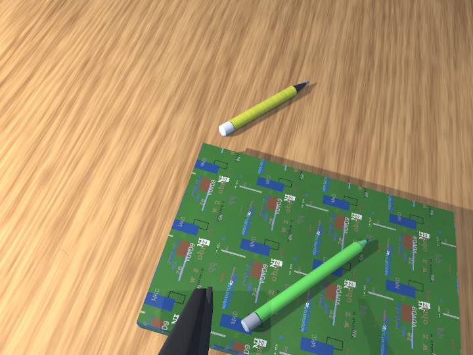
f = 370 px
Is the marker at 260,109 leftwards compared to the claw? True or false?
true
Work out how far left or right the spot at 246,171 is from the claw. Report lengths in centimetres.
left by 3.0
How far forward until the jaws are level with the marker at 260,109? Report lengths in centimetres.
28.3
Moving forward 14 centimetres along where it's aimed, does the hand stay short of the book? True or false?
true
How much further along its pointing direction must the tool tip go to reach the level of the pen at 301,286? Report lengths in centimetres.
14.5
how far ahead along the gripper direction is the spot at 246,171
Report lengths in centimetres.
21.5
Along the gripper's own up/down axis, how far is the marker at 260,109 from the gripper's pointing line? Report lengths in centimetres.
up by 3.7
